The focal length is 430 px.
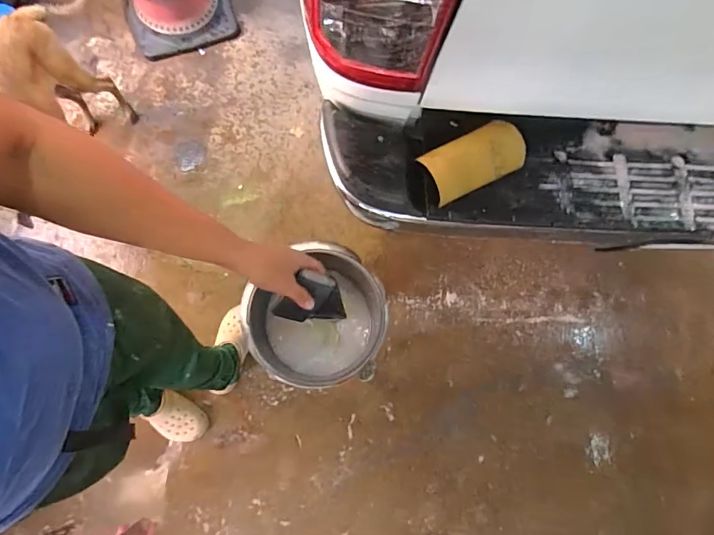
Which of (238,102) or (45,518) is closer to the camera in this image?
(45,518)

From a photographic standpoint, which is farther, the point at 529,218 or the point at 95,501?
the point at 95,501

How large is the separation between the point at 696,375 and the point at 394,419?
40.41 inches

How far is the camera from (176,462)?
50.35 inches

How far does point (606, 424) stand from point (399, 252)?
0.834 m

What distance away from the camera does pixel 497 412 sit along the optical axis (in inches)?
52.32

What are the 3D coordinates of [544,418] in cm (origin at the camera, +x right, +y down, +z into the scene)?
(59.7, 48.2, 136.4)

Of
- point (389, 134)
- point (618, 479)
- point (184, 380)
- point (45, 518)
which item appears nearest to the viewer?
point (389, 134)

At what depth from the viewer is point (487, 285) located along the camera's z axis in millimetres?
1443

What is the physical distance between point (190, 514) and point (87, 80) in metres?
1.324

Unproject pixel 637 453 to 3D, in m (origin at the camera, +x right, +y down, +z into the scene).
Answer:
(0.897, 0.595, 1.372)

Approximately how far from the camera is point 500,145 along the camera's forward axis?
1.937 feet

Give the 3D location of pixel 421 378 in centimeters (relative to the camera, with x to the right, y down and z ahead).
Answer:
(20.6, 35.4, 135.9)

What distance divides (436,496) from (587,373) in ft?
2.065

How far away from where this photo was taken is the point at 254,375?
135.8 centimetres

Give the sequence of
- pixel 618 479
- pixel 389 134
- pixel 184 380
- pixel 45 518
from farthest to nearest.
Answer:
pixel 618 479, pixel 45 518, pixel 184 380, pixel 389 134

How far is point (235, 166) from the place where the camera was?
4.910 ft

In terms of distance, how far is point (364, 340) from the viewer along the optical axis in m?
0.818

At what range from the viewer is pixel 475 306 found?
1426 mm

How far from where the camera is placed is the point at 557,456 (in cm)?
130.9

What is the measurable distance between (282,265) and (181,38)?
1.448 meters

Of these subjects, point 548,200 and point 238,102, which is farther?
point 238,102

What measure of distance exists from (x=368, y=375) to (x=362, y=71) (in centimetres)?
100.7
